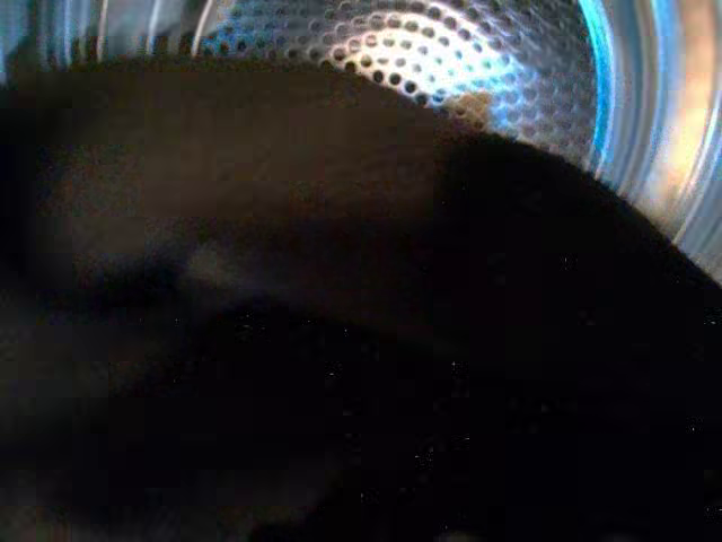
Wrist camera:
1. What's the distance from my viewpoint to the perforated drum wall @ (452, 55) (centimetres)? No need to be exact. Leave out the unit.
37
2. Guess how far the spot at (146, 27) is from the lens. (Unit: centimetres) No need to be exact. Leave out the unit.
33
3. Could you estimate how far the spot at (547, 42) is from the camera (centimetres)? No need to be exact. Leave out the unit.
37
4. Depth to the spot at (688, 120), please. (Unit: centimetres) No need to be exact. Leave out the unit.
35
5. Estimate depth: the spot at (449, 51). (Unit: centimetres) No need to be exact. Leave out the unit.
37
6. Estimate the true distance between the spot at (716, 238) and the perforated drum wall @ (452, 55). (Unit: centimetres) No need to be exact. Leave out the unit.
26
